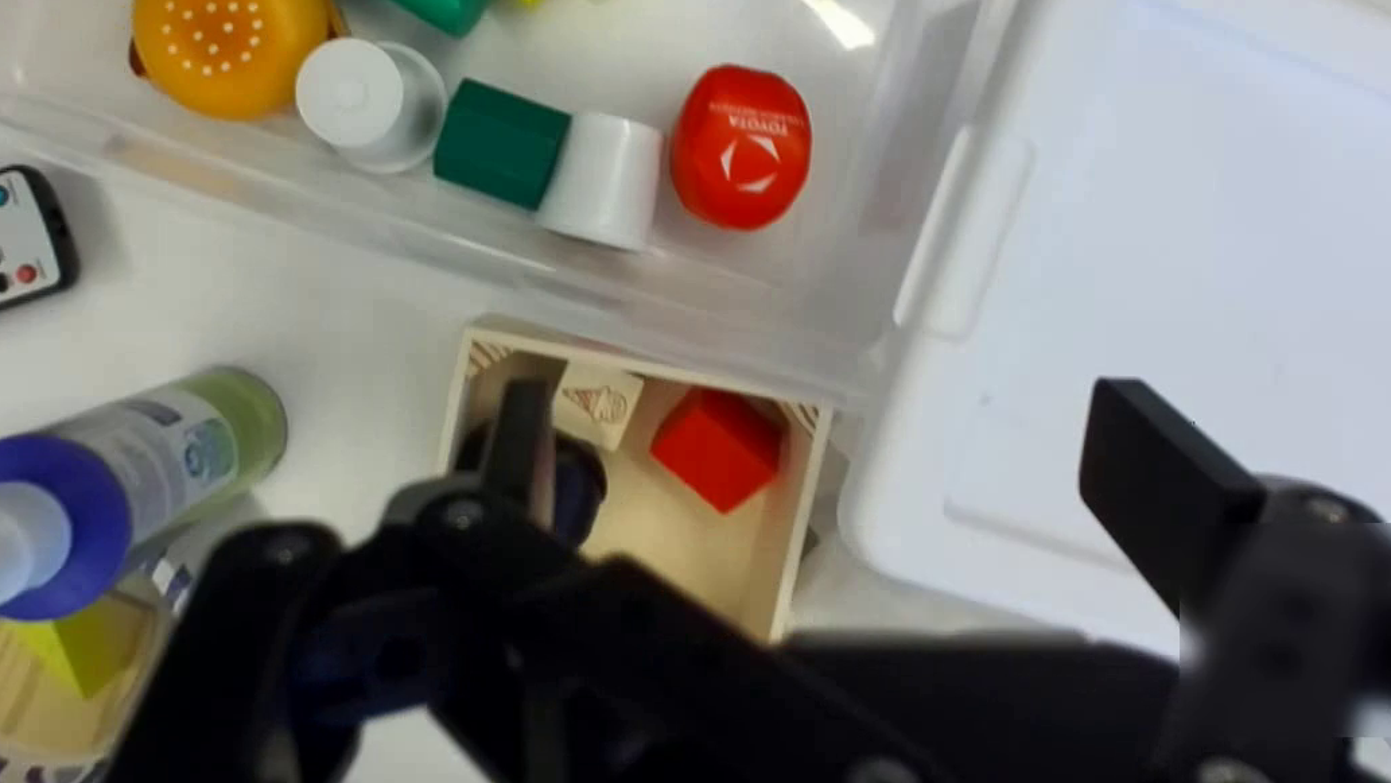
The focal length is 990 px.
between the small wooden block seen at (599,391) and the red block seen at (719,438), the smaller one irl is the small wooden block.
Measured against the green block seen at (504,132), the red block seen at (719,438) falls to the right in the image.
The answer for where the green block seen at (504,132) is vertically in the image relative to the small wooden block seen at (599,391) is up.
Considering only the image's vertical axis, the way the green block seen at (504,132) lies from the red block seen at (719,438) is up.
